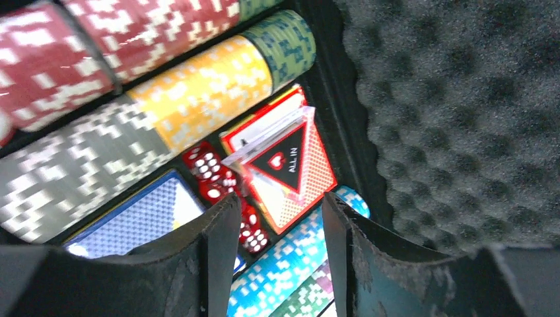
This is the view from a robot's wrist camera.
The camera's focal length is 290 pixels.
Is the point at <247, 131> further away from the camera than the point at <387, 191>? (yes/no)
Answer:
No
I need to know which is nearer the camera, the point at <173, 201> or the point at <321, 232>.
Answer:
point at <173, 201>
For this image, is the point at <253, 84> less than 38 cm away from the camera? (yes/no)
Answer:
Yes
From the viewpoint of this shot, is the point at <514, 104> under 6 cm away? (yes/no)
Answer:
No
